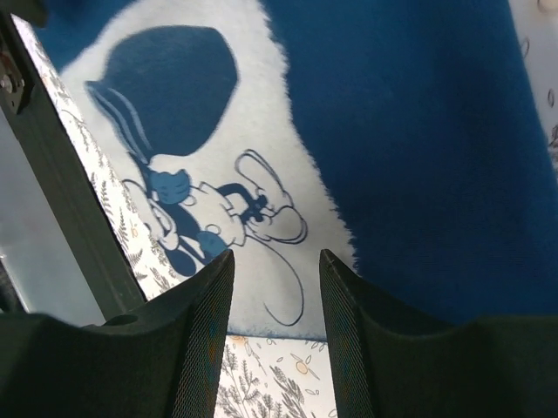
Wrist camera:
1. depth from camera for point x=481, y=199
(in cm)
11.5 centimeters
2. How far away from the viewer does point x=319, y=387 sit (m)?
0.222 meters
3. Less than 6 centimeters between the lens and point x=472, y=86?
no
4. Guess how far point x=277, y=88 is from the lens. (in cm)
13.7 centimeters
